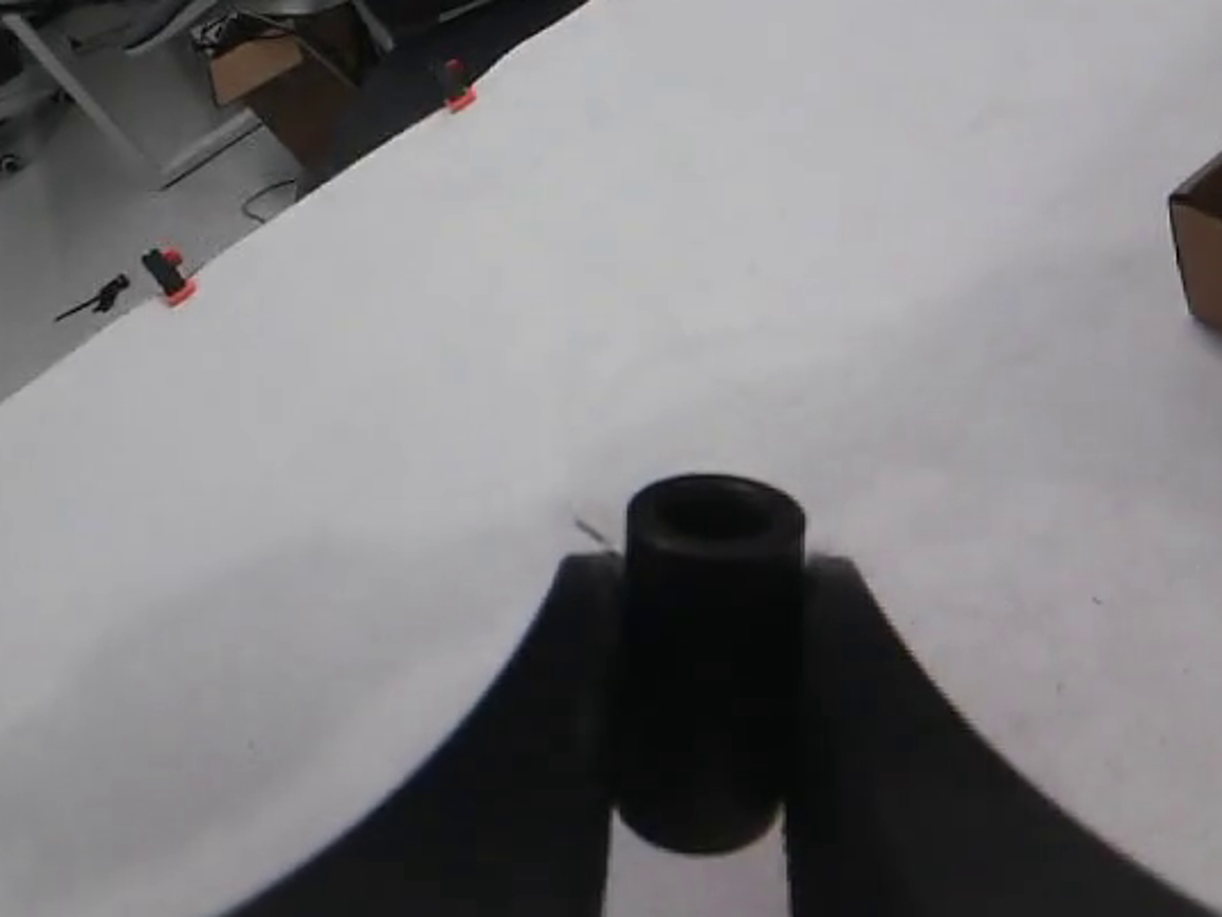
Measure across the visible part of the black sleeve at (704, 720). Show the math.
Actual size ≈ 3.5 cm
Endpoints: (696, 855), (721, 475)
Size in the image = √((721 - 696)² + (855 - 475)²) = 381 px
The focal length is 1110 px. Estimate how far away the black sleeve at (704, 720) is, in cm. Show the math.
Depth = focal length · actual size / size in the image = 1110 · 3.5 / 381 = 10.2 cm
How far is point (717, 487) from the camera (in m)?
0.111
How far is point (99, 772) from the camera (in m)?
0.396
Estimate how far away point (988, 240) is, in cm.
40.8
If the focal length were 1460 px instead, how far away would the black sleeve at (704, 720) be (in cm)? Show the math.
Depth = focal length · actual size / size in the image = 1460 · 3.5 / 381 = 13.4 cm
